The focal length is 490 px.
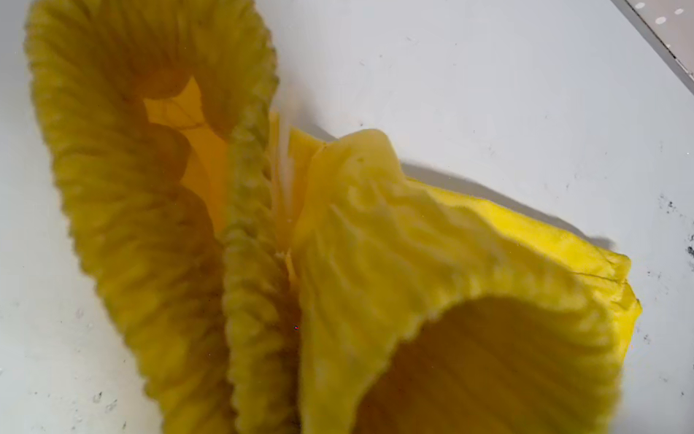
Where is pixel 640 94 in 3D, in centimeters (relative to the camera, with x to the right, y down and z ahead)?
(26.8, -10.6, 48.3)

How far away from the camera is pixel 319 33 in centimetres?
28.9

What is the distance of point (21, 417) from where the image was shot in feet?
0.67

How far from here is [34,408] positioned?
20.5 centimetres

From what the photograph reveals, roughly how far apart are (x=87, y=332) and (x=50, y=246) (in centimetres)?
4.1

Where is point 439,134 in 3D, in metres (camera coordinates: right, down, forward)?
(0.061, -0.053, 0.342)

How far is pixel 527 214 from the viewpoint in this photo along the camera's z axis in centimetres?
39.1

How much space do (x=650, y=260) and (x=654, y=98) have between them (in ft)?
0.47

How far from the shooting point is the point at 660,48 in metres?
0.54

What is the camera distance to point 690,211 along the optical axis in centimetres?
53.1

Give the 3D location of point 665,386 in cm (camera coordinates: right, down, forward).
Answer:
(29.8, 15.1, 50.0)

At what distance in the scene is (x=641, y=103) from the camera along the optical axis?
1.589 ft

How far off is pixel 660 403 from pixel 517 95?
0.32m

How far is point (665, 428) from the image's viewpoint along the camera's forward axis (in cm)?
49.9

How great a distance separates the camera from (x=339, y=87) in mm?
297

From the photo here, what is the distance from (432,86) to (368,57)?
54mm

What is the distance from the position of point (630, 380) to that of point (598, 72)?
257 mm
